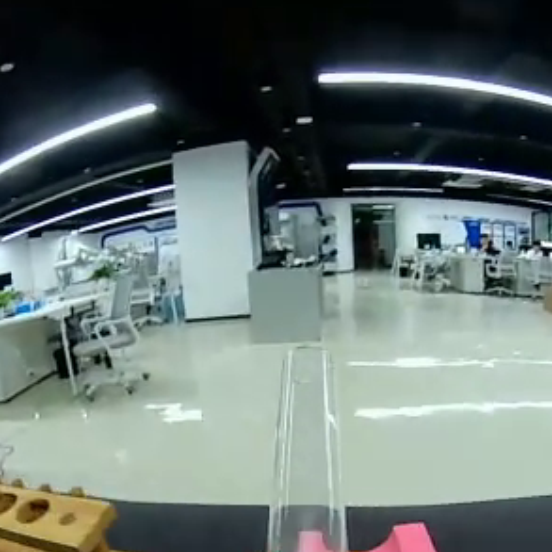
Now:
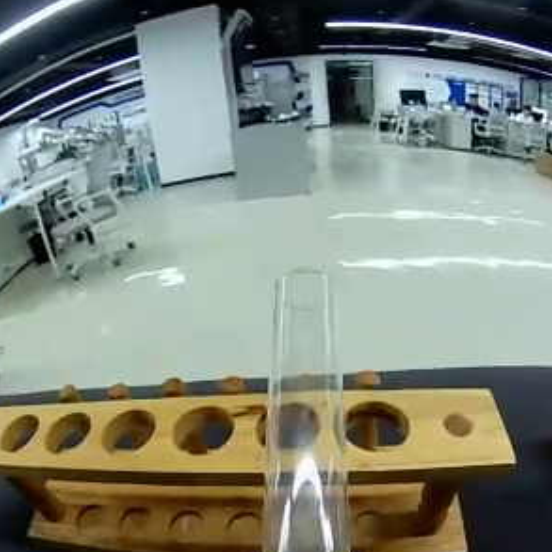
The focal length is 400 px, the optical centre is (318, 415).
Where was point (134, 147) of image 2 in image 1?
[166, 278]
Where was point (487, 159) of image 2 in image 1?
[498, 300]
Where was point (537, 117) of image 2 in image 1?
[547, 252]
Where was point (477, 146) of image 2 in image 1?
[489, 287]
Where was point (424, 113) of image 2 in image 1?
[439, 257]
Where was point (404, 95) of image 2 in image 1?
[420, 239]
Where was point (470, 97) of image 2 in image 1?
[483, 237]
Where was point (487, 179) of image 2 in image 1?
[497, 321]
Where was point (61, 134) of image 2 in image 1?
[96, 253]
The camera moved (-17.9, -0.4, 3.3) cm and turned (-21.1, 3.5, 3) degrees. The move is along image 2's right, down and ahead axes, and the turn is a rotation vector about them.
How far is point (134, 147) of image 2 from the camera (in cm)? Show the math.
Same point in image 1: (166, 278)
Lens distortion: too large to triangulate
Depth ≈ 368.0 cm
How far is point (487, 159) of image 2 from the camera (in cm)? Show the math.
Same point in image 1: (498, 300)
Lens distortion: too large to triangulate
Depth ≈ 464.4 cm
